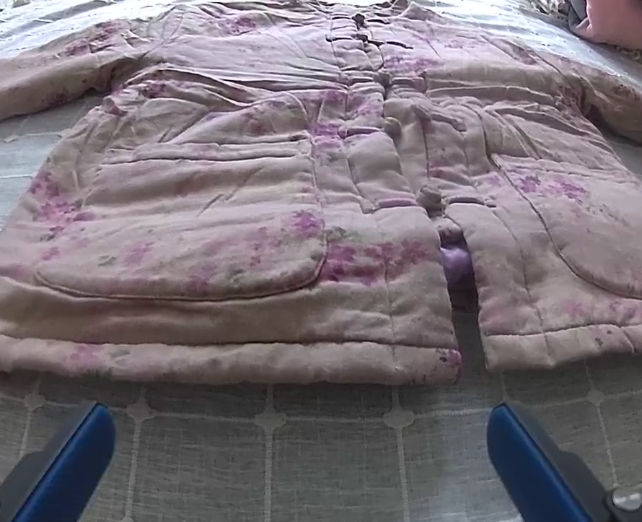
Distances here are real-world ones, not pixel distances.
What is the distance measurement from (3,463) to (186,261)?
0.173 m

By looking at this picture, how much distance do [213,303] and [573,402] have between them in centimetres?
24.4

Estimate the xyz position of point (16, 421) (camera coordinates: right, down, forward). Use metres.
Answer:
(-0.188, 0.097, 0.214)

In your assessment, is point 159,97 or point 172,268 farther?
point 159,97

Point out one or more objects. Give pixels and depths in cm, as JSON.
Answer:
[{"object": "bed", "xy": [243, 476], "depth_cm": 21.4}, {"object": "padded floral jacket", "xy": [316, 209], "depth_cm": 30.6}]

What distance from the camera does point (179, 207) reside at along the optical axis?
1.034 ft

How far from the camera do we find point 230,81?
0.410 m

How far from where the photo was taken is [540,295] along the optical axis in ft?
0.864

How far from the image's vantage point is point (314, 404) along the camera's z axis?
246 millimetres

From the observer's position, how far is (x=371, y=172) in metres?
0.348

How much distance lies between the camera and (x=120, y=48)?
18.52 inches

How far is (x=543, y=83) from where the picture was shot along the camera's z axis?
486 millimetres

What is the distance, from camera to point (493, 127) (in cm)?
40.6

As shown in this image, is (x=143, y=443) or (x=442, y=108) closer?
(x=143, y=443)

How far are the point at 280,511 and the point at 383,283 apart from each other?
14.2 centimetres

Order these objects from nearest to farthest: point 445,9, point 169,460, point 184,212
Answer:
point 169,460, point 184,212, point 445,9

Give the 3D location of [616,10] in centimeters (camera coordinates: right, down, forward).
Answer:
(72.3, -61.8, 77.3)

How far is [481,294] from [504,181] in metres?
0.144
